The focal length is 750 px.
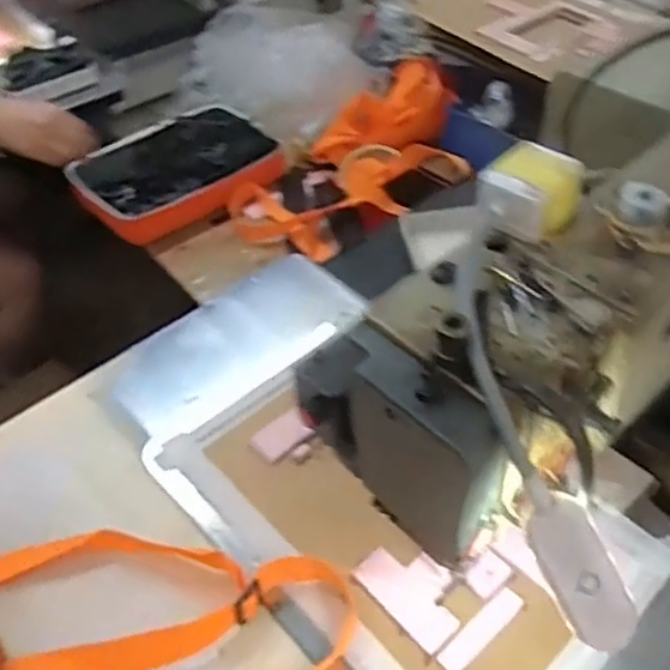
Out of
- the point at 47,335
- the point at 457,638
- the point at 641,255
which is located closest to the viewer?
the point at 641,255

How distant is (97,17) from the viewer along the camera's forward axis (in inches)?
57.81

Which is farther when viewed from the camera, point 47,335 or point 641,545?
point 47,335

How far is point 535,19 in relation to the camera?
995 mm

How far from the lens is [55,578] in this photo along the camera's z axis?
57.7 centimetres

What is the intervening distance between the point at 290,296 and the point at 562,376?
43.5cm

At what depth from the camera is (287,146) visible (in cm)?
108.7

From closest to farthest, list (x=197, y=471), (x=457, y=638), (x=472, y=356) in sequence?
(x=472, y=356) → (x=457, y=638) → (x=197, y=471)

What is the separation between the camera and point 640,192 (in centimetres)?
43.8

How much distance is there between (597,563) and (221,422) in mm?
376

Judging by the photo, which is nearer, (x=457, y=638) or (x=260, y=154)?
(x=457, y=638)

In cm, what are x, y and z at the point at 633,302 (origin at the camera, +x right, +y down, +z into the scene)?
(16.3, -1.8, 40.2)

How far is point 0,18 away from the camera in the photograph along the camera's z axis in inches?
55.69

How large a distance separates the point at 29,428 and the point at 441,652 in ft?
1.34

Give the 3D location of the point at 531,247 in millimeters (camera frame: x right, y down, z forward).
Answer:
(116, -52, 436)

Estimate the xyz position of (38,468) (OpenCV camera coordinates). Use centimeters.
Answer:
(-26.3, 11.7, 69.0)

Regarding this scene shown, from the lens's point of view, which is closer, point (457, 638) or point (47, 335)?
point (457, 638)

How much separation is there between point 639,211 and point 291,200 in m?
0.68

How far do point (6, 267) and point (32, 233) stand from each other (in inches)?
3.17

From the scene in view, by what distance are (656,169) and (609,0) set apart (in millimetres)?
697

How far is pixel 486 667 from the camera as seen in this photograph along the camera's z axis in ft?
1.67

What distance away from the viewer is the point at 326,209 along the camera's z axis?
1008 mm

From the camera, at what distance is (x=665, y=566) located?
54.4 cm
